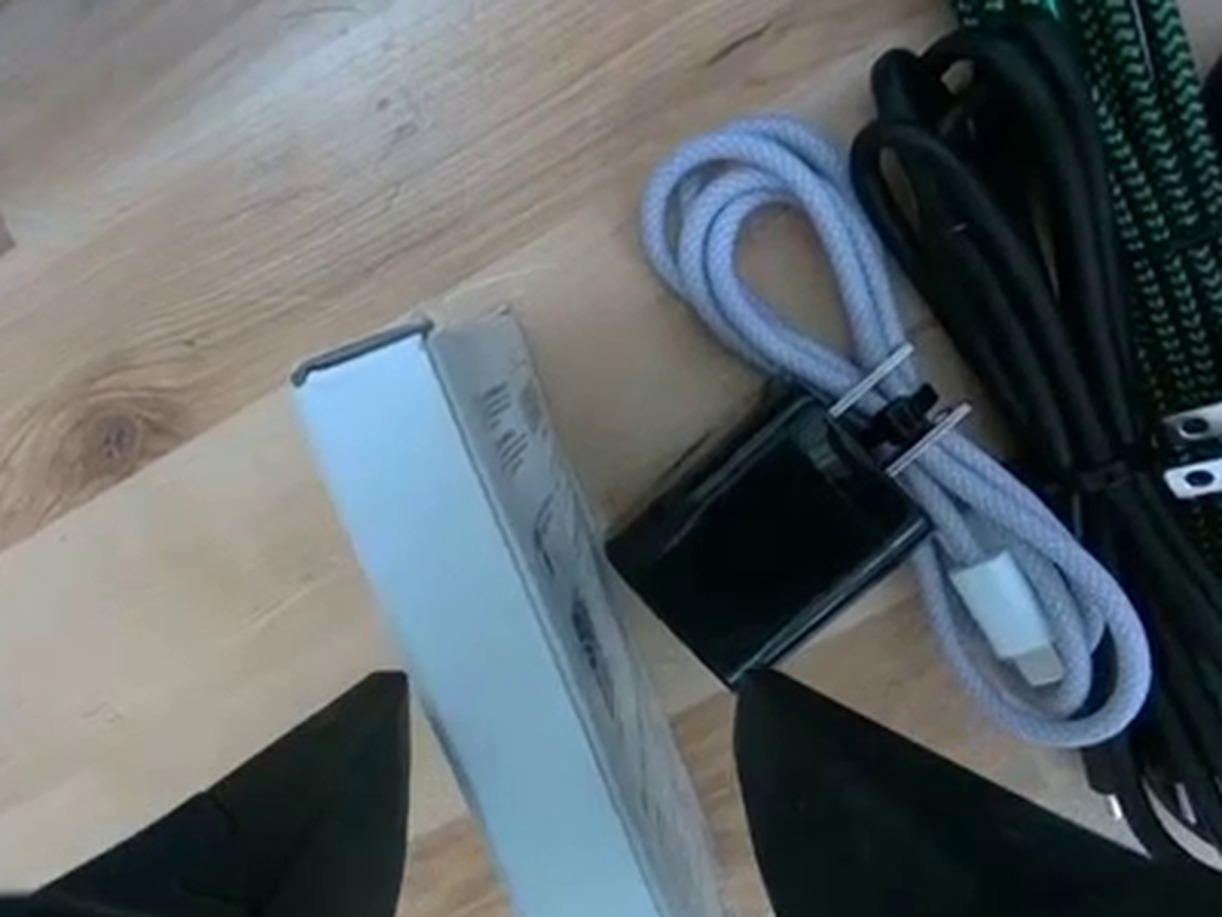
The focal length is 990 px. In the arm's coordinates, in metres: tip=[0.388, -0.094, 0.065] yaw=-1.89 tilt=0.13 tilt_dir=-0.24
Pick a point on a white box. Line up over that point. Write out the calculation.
White box: pixel (462, 505)
Spot straight below the gripper: (583, 717)
Gap right in the picture: about -0.013 m
Gap up in the picture: about 0.026 m
Picture right, in the arm's axes = (cos(yaw), sin(yaw)) = (cos(-1.89), sin(-1.89)) = (-0.314, -0.949)
Picture up, in the arm's axes = (-sin(yaw), cos(yaw)) = (0.949, -0.314)
Move = gap right * picture right + gap up * picture up = -0.013 * (-0.314, -0.949) + 0.026 * (0.949, -0.314) = (0.029, 0.004) m
Target = tip + move = (0.388, -0.094) + (0.029, 0.004) = (0.417, -0.090) m
Distance to move = sqrt(0.029^2 + 0.004^2) = 0.029 m
Lined up to begin with (within 0.02 m)? 0.029 >= 0.02, so no
